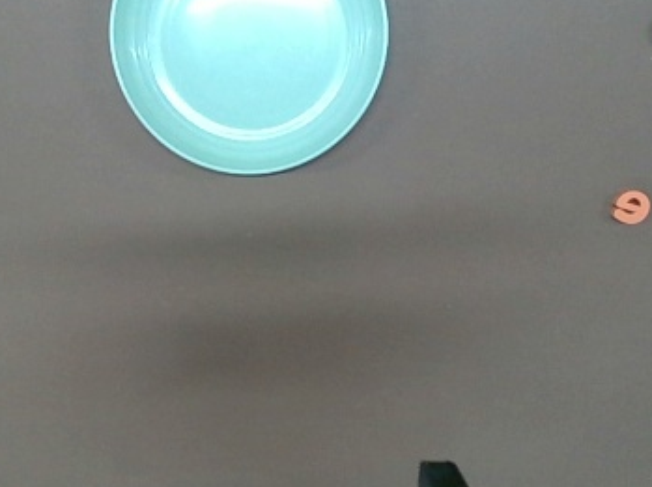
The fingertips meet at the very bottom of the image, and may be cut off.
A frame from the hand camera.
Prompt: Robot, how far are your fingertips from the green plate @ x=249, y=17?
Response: Right now, the green plate @ x=249, y=17 is 41.6 cm from the gripper tips.

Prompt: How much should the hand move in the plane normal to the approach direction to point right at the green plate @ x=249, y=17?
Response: In the gripper's frame, pointing the fingers straight at the green plate @ x=249, y=17 calls for a shift of 0.7 cm to the right and 16.6 cm up.

